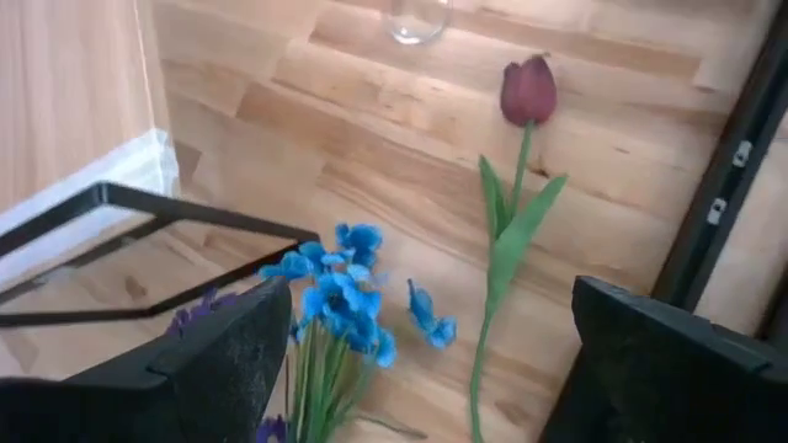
Check the distance from my fingertips to the maroon flower.
1) 0.199 meters
2) 0.283 meters
1
